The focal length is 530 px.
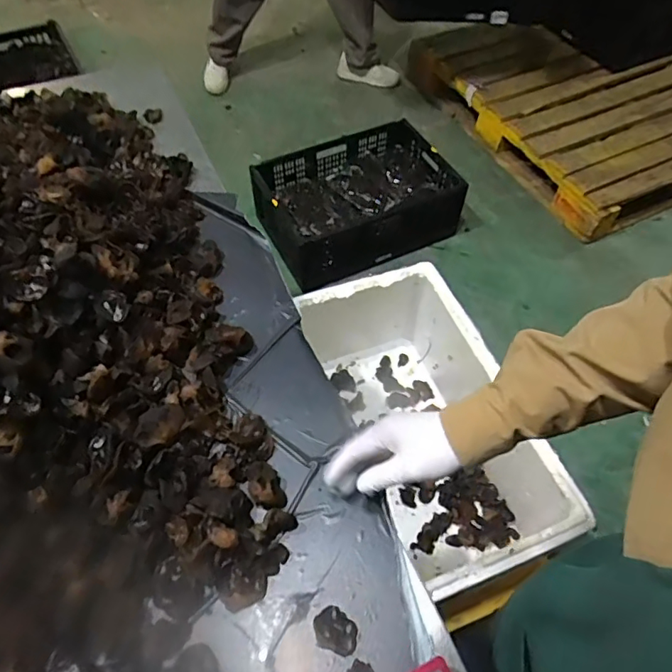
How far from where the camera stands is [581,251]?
202.2 centimetres

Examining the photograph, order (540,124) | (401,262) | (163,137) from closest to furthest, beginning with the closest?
(163,137) → (401,262) → (540,124)

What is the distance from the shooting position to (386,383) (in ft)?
3.94

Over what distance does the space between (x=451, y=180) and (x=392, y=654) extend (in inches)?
63.17

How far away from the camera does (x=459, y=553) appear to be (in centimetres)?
98.7

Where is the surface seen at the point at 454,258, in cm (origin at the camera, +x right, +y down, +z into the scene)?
(41.9, -27.4, 187.0)

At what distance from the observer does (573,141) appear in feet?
7.13

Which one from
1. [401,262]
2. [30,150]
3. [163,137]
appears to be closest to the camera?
[30,150]

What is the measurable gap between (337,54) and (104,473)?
2386 millimetres

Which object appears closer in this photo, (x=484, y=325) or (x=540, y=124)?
(x=484, y=325)

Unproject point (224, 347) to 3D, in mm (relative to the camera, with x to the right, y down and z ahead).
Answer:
(-127, 13, 606)

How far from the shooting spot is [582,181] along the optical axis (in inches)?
79.55

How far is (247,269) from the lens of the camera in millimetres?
713

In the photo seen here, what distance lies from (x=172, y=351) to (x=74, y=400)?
121mm

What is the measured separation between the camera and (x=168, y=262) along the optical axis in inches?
26.93

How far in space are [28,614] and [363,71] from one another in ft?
8.24

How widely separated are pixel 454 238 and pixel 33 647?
1.74 m

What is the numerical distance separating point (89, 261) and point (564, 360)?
0.48 metres

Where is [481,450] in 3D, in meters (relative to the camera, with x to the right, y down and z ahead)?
(0.119, 0.094, 0.433)

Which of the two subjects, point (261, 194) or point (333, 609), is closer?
point (333, 609)

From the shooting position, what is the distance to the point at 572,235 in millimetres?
2049

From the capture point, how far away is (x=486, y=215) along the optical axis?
204.0 centimetres
